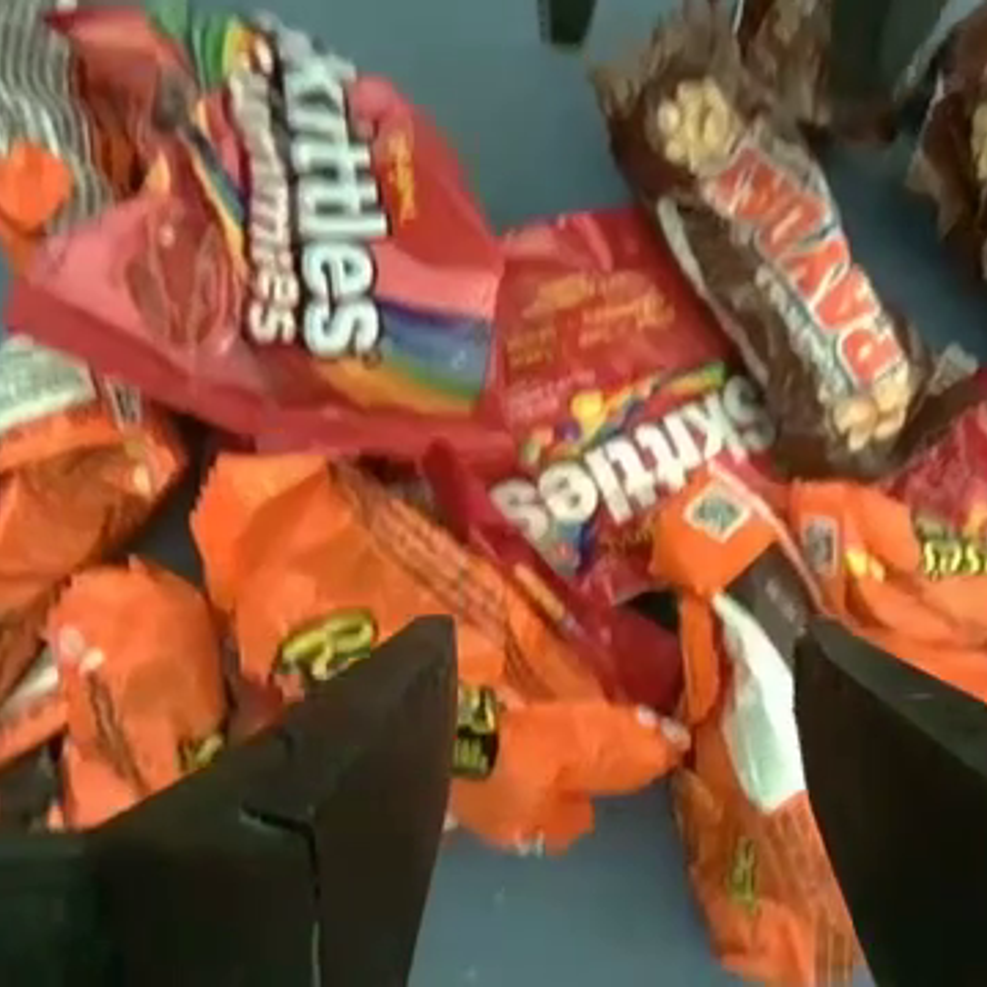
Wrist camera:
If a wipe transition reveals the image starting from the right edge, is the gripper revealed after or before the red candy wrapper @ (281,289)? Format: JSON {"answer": "before"}
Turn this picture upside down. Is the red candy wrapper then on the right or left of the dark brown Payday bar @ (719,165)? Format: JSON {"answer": "right"}
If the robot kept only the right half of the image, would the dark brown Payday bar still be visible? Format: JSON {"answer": "yes"}
